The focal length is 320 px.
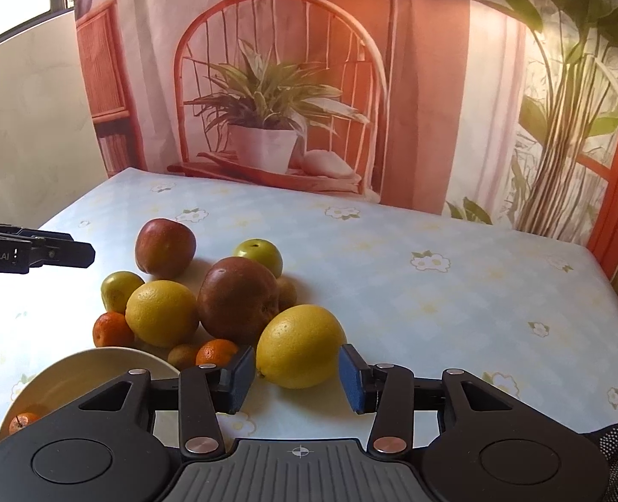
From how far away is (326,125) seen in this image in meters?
0.49

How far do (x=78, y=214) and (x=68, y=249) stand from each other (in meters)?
0.36

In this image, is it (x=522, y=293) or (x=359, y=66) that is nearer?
(x=522, y=293)

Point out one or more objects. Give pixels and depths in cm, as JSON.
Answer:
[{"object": "cream plate", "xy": [98, 363], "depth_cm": 19.9}, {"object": "big lemon", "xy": [301, 346], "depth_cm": 19.0}]

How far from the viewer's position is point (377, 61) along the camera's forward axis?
1.316 feet

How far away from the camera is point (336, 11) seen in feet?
1.21

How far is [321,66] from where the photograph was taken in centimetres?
43.3

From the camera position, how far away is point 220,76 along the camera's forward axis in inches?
19.60

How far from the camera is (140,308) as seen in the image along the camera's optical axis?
0.22 metres

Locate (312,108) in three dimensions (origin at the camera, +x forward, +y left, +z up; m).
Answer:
(0.478, -0.008, 0.230)

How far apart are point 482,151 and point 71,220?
674 mm

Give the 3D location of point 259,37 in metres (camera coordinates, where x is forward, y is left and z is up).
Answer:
(0.431, 0.076, 0.349)

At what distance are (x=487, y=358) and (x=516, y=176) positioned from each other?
336mm

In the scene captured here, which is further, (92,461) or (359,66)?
(359,66)

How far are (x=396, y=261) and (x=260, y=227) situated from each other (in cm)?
16.7

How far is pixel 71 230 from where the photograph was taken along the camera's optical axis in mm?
404

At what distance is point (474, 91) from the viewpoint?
377 mm

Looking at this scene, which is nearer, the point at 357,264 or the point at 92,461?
the point at 92,461
